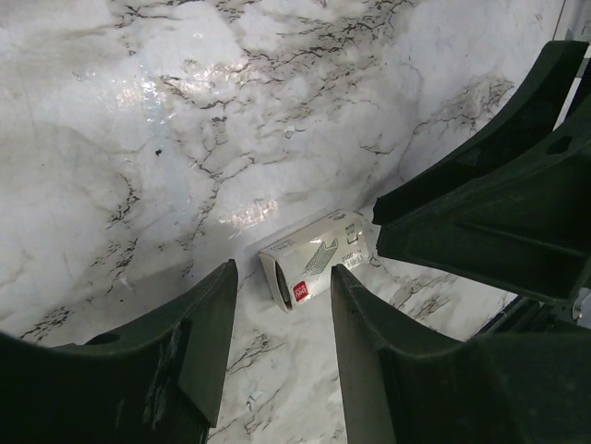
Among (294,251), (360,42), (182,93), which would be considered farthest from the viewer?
(360,42)

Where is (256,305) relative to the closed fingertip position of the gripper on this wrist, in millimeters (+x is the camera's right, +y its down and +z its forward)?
(-15, 22, 36)

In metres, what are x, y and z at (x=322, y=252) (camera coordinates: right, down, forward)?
(0.013, 0.013, 0.185)

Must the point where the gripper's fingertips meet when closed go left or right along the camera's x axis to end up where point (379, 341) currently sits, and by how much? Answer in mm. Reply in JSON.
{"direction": "right", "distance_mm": 22}

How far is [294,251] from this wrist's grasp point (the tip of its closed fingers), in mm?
28

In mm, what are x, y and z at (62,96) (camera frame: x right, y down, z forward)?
(-82, -45, 125)

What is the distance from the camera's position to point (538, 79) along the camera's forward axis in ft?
0.554

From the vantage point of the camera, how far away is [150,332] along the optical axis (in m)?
0.079

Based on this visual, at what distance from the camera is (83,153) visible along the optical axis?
13.1 cm

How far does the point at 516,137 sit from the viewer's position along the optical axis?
0.573ft

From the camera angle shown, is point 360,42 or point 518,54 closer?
point 360,42

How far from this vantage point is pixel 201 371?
0.097m

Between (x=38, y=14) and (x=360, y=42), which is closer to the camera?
(x=38, y=14)

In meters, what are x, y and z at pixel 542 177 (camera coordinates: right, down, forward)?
(0.096, -0.019, 0.140)

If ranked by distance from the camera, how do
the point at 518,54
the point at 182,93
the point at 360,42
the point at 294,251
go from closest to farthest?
the point at 182,93, the point at 294,251, the point at 360,42, the point at 518,54

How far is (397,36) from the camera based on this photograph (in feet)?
0.703

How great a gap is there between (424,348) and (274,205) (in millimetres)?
126

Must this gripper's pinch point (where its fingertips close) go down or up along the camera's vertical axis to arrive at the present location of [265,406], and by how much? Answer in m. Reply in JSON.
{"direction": "down", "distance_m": 0.081}

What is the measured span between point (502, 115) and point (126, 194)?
180mm

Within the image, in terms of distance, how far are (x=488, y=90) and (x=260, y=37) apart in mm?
203

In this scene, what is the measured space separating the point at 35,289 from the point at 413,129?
0.218m

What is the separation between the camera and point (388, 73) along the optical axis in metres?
0.214

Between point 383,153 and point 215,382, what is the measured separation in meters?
0.164

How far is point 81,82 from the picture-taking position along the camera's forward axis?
0.418ft

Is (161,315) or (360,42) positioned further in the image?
(360,42)

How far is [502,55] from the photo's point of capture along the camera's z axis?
285mm

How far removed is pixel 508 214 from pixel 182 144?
0.139m
